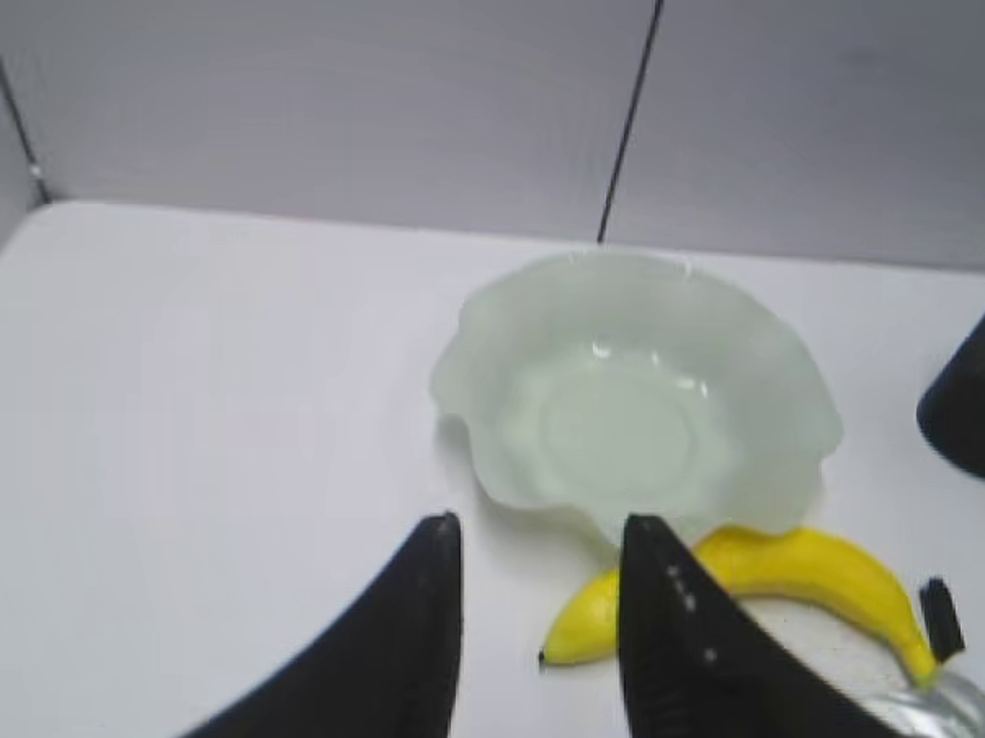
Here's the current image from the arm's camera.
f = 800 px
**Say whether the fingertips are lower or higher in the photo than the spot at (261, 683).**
In the photo, the fingertips appear higher than the spot at (261, 683).

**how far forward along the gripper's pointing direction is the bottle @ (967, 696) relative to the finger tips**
Roughly 17.7 centimeters ahead of the tips.

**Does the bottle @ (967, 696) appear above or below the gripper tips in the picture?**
The bottle @ (967, 696) appears below the gripper tips in the picture.

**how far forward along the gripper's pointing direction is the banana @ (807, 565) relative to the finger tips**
Roughly 21.7 centimeters ahead of the tips.

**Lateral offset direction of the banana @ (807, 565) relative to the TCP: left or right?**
Should be right.

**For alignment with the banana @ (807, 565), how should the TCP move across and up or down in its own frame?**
Go 12.9 centimeters to the right and 15.5 centimeters down.

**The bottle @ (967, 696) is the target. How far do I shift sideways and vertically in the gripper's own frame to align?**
Aligning the claw with the bottle @ (967, 696) in the gripper's frame takes 19.0 centimeters to the right and 19.3 centimeters down.

